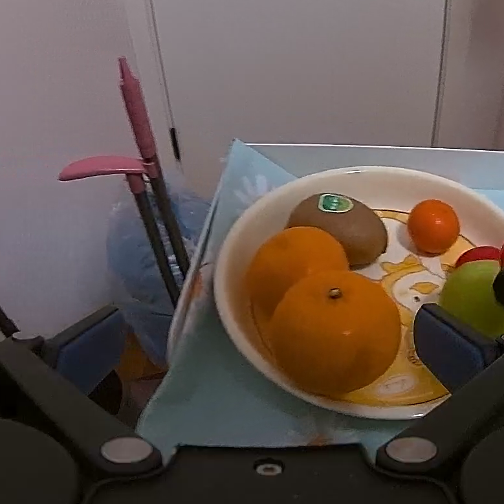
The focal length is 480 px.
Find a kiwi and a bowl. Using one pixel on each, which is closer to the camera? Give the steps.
Kiwi: pixel (360, 231), depth ≈ 30.1 cm
Bowl: pixel (406, 391), depth ≈ 23.9 cm
Depths: 23.9 < 30.1
Answer: bowl
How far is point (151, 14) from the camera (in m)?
1.195
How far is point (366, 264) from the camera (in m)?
0.318
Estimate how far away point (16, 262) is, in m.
0.778
